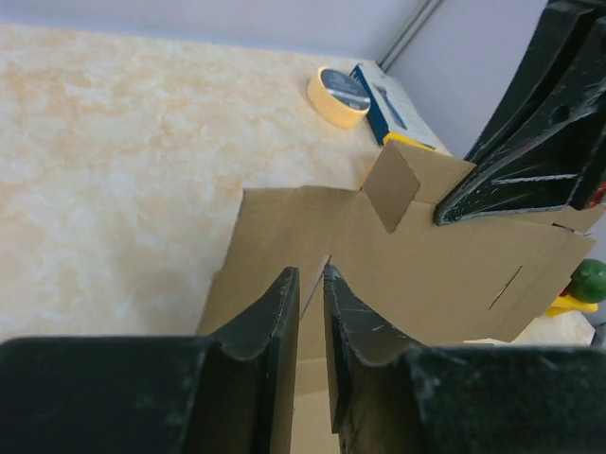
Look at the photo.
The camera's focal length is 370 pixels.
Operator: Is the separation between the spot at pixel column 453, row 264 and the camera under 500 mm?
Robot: yes
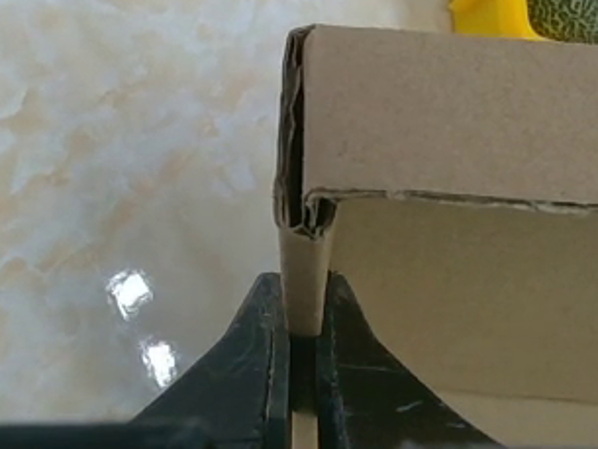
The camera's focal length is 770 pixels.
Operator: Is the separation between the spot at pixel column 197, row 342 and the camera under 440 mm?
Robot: yes
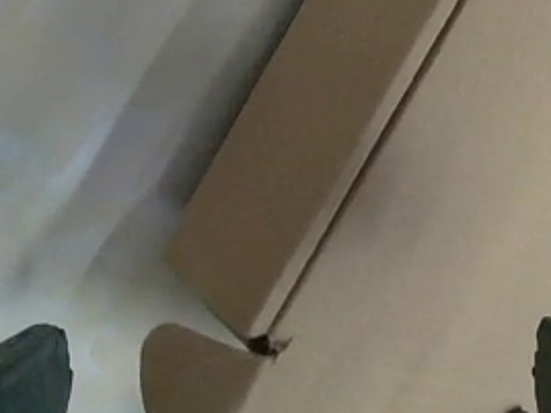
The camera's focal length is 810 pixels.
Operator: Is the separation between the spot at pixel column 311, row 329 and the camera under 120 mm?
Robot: no
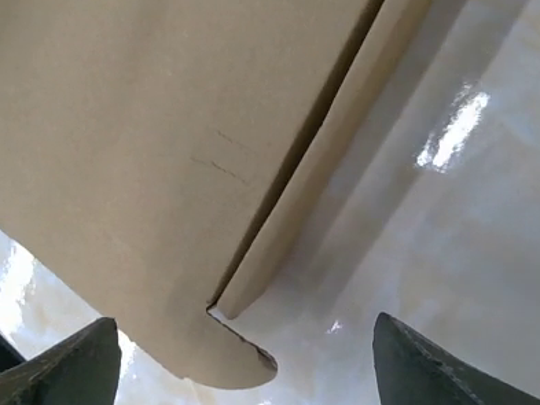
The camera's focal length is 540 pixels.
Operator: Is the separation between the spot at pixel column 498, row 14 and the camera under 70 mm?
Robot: no
